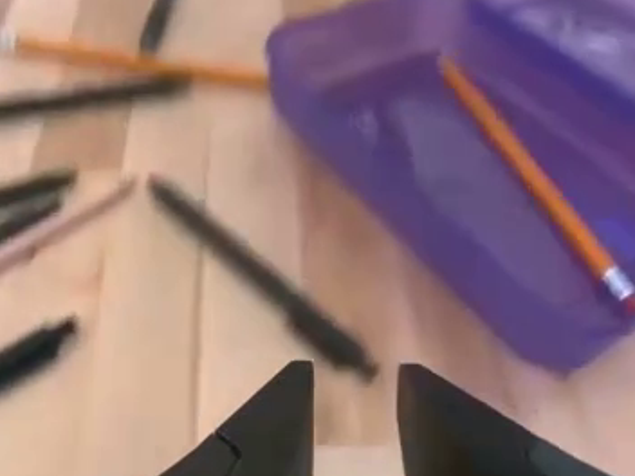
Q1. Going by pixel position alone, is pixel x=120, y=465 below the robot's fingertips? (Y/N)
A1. Y.

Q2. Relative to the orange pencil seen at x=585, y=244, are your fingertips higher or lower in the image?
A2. The fingertips are lower in the image.

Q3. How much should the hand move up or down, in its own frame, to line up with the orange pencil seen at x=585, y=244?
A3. Go 0.8 in down.

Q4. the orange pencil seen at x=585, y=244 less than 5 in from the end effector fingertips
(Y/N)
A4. N.

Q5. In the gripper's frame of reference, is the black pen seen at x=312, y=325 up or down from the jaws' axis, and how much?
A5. You'd move 1.8 in down.

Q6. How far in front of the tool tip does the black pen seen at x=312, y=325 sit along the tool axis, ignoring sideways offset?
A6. The black pen seen at x=312, y=325 is 5.0 in ahead.

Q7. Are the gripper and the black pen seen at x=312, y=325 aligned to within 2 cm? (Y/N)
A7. N.

